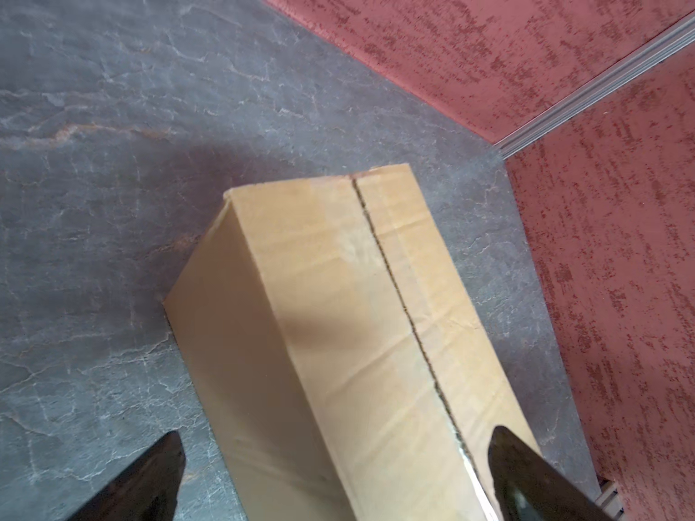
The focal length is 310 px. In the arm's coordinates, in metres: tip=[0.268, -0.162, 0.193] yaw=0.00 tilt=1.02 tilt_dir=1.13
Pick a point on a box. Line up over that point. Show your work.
Box: at (353, 389)
Spot straight below the gripper: (196, 431)
Error right in the image ≈ 0.022 m
Error up in the image ≈ 0.017 m
Image right, in the arm's axes = (cos(yaw), sin(yaw)) = (cos(0.00), sin(0.00)) = (1.000, 0.000)
Image up, in the arm's axes = (-sin(yaw), cos(yaw)) = (0.000, 1.000)
Move = error right · image right + error up · image up = 0.022 · (1.000, 0.000) + 0.017 · (0.000, 1.000) = (0.022, 0.017) m
Target = tip + move = (0.268, -0.162) + (0.022, 0.017) = (0.290, -0.145) m
Length of the move = √(0.022² + 0.017²) = 0.028 m
Lined up to begin with (within 0.02 m)? 0.028 ≥ 0.02, so no
